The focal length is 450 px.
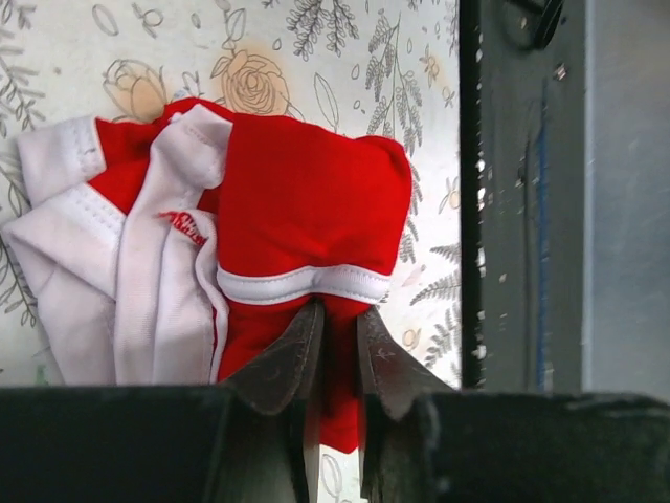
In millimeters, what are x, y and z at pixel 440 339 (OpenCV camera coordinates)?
(52, 44, 222)

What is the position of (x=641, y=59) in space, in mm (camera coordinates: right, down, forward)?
(251, -158, 361)

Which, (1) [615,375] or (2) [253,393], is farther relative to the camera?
(1) [615,375]

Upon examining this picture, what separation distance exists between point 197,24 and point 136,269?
0.267 ft

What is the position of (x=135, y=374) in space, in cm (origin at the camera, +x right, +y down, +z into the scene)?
(-5.6, 3.5, 12.7)

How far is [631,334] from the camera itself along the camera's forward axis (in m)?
0.370

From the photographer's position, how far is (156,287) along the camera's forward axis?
130mm

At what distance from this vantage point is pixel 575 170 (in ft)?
0.975

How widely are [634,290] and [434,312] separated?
0.837 ft

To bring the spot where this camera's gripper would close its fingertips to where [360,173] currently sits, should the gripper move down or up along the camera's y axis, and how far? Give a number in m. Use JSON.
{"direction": "up", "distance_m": 0.042}

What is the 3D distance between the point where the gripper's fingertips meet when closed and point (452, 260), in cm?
9.8

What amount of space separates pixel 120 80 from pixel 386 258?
0.094 meters

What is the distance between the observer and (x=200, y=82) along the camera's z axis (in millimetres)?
147

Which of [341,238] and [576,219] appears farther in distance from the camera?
[576,219]

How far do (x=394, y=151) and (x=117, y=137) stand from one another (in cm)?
7.7

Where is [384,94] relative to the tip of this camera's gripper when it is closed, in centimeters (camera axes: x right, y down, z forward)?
(2.0, -8.8, 4.6)

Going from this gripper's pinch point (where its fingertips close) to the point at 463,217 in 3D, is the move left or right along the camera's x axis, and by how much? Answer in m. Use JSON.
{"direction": "right", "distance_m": 0.065}

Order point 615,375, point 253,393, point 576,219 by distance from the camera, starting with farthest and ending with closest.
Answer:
point 615,375 > point 576,219 > point 253,393

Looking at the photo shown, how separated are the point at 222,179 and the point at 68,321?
5.6 cm

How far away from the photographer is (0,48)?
0.115 meters

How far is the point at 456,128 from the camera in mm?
226

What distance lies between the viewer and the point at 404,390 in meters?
0.077

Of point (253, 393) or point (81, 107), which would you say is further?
point (81, 107)

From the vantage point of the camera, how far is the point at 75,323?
12.1 cm

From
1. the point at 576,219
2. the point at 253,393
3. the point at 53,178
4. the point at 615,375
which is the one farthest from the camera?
the point at 615,375

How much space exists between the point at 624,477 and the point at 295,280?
104 millimetres

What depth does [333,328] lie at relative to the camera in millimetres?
131
